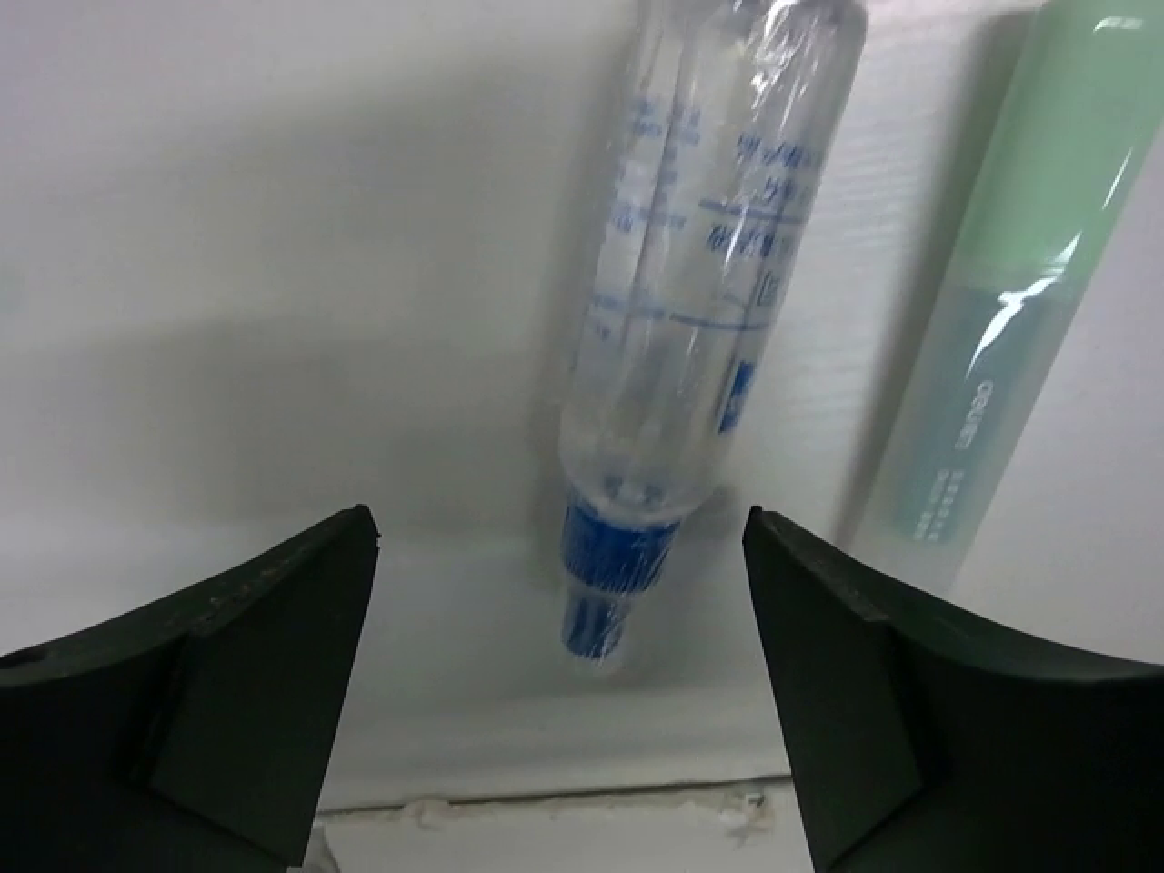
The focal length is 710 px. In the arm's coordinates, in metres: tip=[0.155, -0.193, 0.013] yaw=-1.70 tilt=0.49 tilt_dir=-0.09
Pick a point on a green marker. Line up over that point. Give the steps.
Green marker: pixel (1084, 100)
Spot straight below the gripper: (556, 526)
Gap right in the picture ~ 0.085 m
Gap up in the picture ~ 0.080 m
Picture right, in the arm's axes = (cos(yaw), sin(yaw)) = (cos(-1.70), sin(-1.70)) = (-0.129, -0.992)
Picture up, in the arm's axes = (-sin(yaw), cos(yaw)) = (0.992, -0.129)
Move = gap right * picture right + gap up * picture up = 0.085 * (-0.129, -0.992) + 0.080 * (0.992, -0.129) = (0.068, -0.095) m
New position = tip + move = (0.155, -0.193) + (0.068, -0.095) = (0.223, -0.288) m
Distance to move = sqrt(0.068**2 + (-0.095)**2) = 0.117 m
Lined up already (within 0.02 m)? 0.117 >= 0.02, so no
